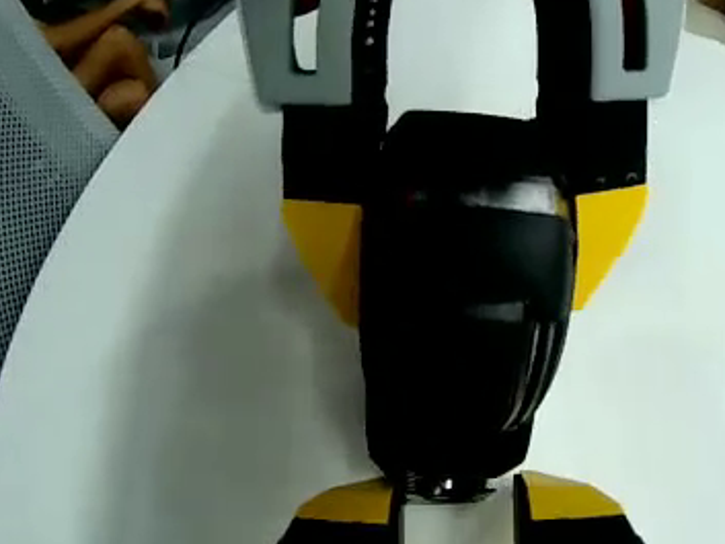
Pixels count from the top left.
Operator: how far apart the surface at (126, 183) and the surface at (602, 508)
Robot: around 254 millimeters
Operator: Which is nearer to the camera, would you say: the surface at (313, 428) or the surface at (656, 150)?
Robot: the surface at (313, 428)
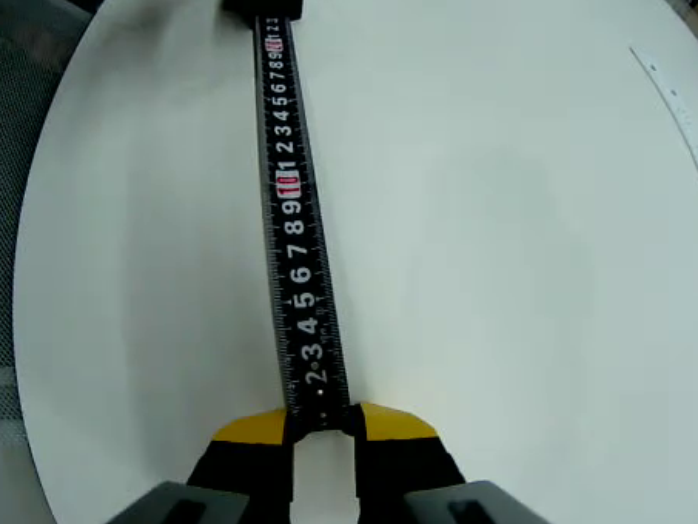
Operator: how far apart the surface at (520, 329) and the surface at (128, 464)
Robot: around 208 millimeters
